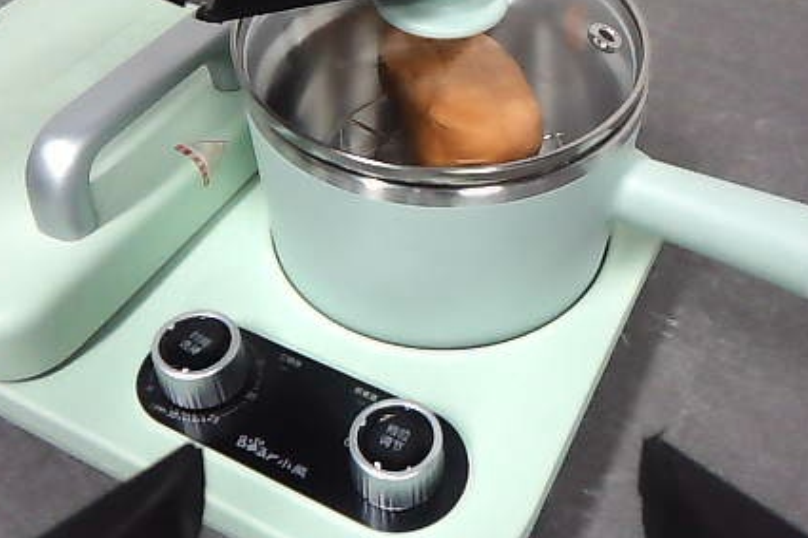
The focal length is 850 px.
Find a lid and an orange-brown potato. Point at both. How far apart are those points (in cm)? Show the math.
Lid: pixel (571, 27), depth ≈ 34.7 cm
Orange-brown potato: pixel (466, 103), depth ≈ 32.4 cm
Offset in the image plane ≈ 5.6 cm
Depth offset = 34.7 − 32.4 = 2.3 cm
Distance = √(offset in the image plane² + depth offset²) = √(5.6² + 2.3²) = 6.1 cm
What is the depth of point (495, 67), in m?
0.34
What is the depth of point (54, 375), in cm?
33.5
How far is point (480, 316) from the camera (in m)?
0.34
